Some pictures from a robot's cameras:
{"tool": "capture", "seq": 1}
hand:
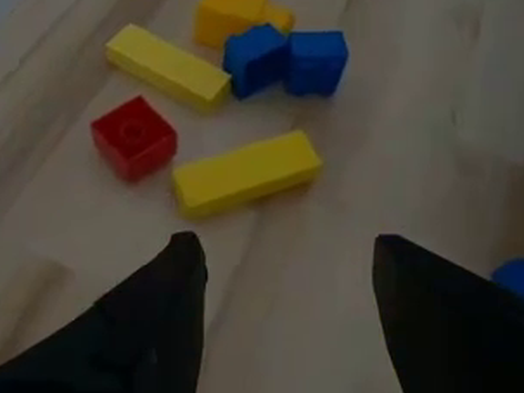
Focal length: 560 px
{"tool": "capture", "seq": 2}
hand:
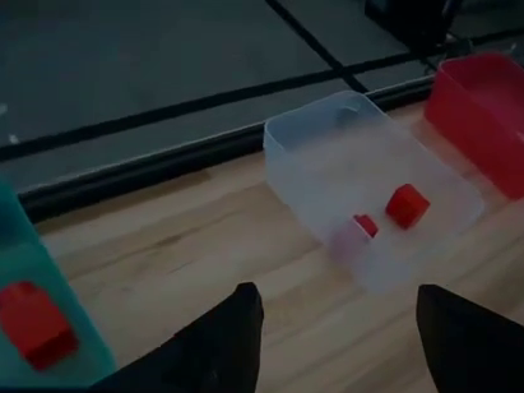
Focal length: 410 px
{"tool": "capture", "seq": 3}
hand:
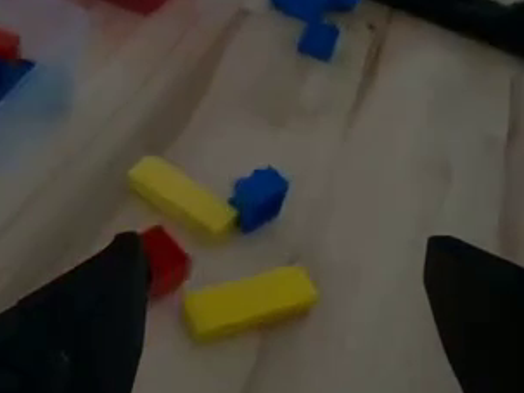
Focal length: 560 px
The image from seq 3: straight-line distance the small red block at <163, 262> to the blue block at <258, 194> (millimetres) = 74
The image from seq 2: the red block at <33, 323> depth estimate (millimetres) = 265
